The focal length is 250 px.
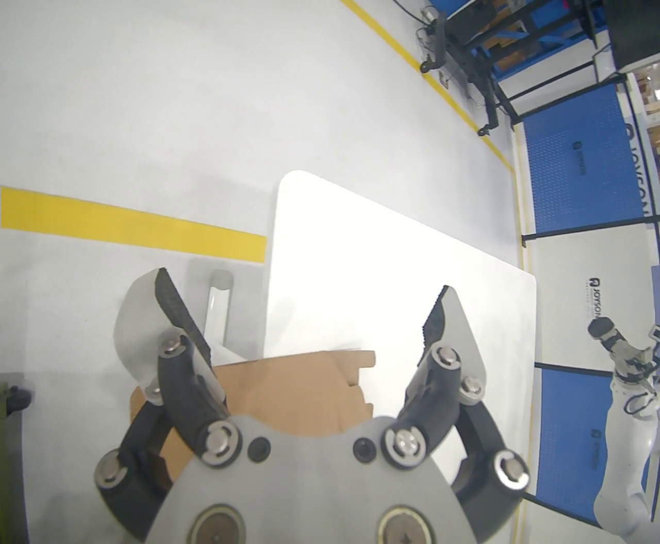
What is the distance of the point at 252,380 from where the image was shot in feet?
0.670

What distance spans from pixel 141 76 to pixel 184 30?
0.254 meters

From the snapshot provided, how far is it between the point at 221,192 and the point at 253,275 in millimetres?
302

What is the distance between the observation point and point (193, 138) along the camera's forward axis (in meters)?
0.776

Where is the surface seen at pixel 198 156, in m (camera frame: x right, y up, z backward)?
(-0.377, 0.389, -0.784)

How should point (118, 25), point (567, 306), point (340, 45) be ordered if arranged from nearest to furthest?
1. point (118, 25)
2. point (340, 45)
3. point (567, 306)

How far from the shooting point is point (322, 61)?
112.8cm

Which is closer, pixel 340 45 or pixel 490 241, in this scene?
pixel 340 45

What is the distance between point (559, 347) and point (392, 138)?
2817 mm

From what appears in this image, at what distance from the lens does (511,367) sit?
64.4 cm

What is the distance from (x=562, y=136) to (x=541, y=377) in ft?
8.996

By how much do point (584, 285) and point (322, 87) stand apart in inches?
121.42

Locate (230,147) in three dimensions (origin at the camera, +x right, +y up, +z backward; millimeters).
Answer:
(-296, 448, -846)

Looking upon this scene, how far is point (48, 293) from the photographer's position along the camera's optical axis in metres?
0.558

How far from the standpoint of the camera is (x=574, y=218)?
2.425 meters

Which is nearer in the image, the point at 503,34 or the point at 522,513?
the point at 503,34

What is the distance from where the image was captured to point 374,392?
0.288 metres

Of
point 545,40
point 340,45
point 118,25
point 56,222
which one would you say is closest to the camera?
point 56,222

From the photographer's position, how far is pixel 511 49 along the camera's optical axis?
176.2 cm

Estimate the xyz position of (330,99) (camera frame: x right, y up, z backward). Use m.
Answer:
(0.074, 0.839, -1.141)

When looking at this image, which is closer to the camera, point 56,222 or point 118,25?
point 56,222

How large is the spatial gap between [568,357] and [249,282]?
3.291 meters

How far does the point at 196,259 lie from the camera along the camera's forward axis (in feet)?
2.521
